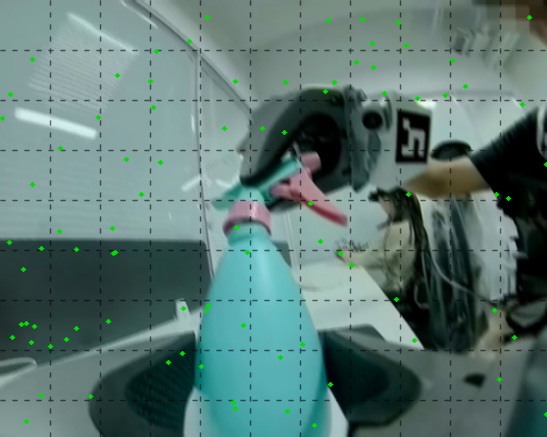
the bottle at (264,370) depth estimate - 5.1 cm
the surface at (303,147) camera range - 18.3 cm
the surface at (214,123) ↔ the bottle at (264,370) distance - 122.9 cm
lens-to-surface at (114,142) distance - 41.3 cm
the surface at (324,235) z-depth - 176.9 cm
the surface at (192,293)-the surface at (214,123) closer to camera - The surface at (192,293)
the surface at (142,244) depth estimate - 41.7 cm
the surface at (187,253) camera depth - 56.0 cm
